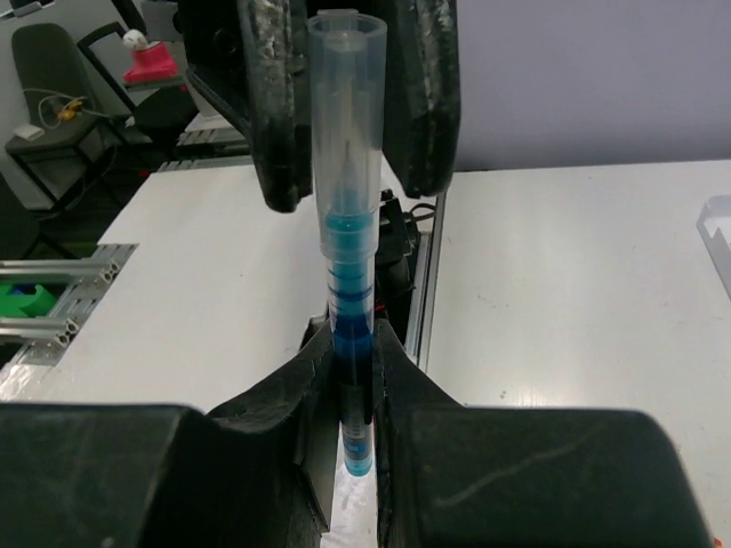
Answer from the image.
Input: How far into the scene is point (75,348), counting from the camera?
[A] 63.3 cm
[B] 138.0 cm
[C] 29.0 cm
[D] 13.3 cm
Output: [A] 63.3 cm
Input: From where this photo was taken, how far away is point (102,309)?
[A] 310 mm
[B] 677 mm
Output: [B] 677 mm
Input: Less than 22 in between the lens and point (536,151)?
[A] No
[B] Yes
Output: [A] No
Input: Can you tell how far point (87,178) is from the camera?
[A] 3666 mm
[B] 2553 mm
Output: [B] 2553 mm
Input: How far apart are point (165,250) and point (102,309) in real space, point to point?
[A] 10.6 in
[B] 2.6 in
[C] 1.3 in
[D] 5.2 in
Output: [D] 5.2 in
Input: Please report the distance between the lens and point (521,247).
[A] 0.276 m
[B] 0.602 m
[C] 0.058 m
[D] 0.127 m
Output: [B] 0.602 m
